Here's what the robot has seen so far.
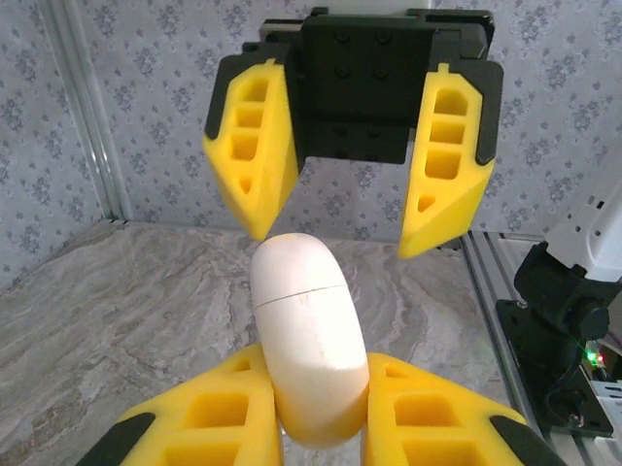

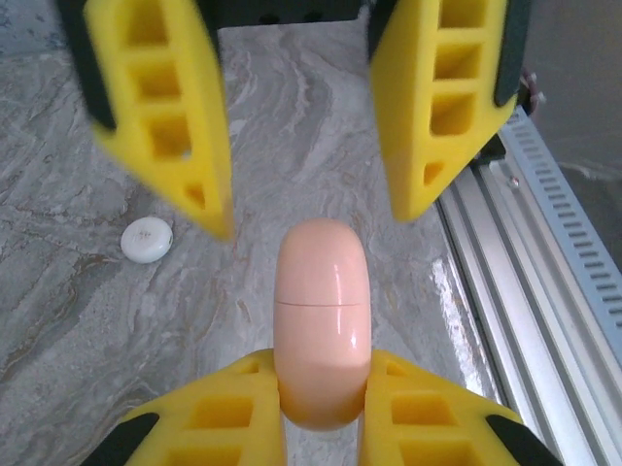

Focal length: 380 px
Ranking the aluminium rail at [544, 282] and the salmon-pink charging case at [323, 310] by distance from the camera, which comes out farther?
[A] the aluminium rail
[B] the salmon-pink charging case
A
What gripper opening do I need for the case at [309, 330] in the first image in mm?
19 mm.
